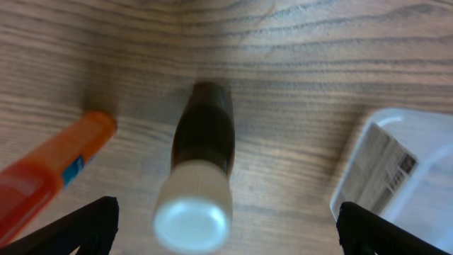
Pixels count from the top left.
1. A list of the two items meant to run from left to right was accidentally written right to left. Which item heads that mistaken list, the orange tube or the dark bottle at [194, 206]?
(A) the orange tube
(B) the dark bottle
B
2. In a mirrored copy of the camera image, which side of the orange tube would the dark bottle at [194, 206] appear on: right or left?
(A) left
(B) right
A
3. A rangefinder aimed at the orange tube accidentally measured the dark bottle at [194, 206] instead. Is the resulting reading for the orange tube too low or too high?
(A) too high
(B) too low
B
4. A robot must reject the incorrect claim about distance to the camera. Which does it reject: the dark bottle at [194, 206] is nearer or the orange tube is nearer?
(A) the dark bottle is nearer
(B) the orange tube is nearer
B
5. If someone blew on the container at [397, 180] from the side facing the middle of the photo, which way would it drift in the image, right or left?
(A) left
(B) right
B
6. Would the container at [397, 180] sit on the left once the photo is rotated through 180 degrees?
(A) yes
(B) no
A
